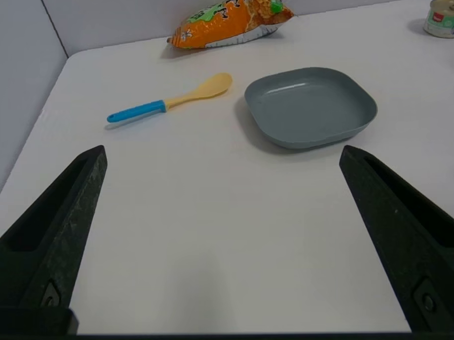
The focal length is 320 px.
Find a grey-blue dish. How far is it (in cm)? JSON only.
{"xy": [312, 108], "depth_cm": 38.8}
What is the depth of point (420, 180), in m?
0.297
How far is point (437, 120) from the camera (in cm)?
34.9
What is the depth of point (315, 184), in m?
0.311
